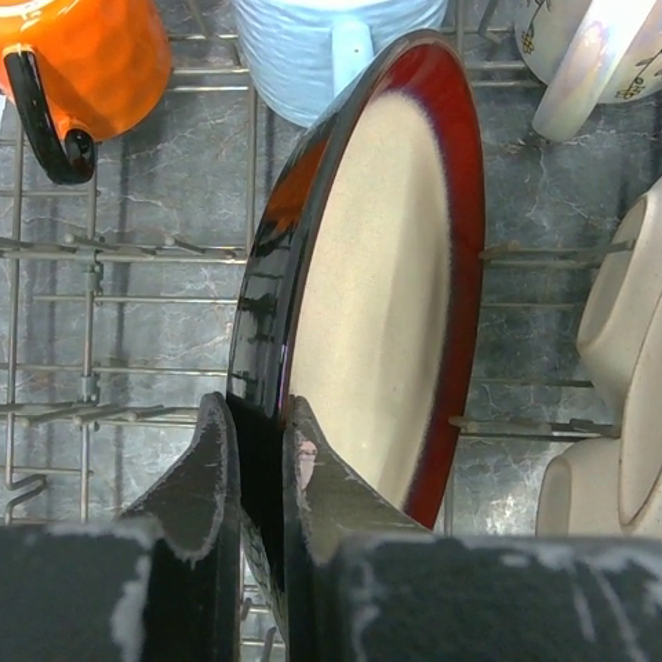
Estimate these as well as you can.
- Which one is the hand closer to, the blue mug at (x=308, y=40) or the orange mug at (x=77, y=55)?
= blue mug
